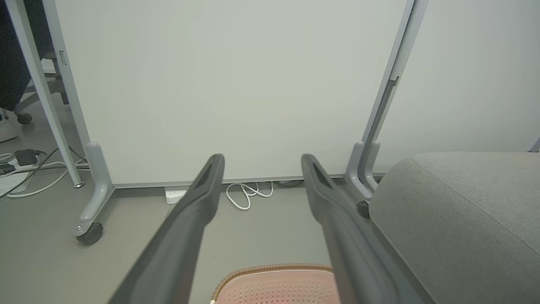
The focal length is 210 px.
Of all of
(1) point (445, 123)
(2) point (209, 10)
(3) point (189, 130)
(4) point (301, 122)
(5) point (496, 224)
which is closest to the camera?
(5) point (496, 224)

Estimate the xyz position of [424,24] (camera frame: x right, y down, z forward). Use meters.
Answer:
(0.509, -0.405, 0.661)

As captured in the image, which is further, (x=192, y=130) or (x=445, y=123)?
(x=445, y=123)

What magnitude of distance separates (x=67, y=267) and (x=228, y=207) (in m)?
0.482

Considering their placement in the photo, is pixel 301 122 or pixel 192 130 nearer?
pixel 192 130

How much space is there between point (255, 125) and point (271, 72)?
18.2 centimetres

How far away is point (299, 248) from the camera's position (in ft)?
2.160

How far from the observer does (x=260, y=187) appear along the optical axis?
90.3 cm

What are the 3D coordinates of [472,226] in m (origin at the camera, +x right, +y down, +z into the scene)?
(0.384, 0.154, 0.374)

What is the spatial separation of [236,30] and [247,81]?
0.144 m

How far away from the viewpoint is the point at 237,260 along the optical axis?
1.977ft

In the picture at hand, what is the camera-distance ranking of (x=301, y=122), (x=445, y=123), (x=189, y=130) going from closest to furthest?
(x=189, y=130), (x=301, y=122), (x=445, y=123)

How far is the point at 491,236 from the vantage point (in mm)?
345

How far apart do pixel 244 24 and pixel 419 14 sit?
0.570 m

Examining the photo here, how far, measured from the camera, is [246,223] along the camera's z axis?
2.380ft

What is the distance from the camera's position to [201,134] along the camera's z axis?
27.43 inches

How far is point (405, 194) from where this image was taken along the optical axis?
20.60 inches

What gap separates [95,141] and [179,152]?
0.845 ft

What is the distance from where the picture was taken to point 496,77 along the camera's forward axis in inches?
31.88

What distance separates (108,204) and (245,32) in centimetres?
76.8

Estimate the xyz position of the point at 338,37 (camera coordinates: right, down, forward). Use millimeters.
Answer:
(210, -340, 635)

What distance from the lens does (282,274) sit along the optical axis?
0.439m

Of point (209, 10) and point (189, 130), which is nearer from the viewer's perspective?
point (209, 10)
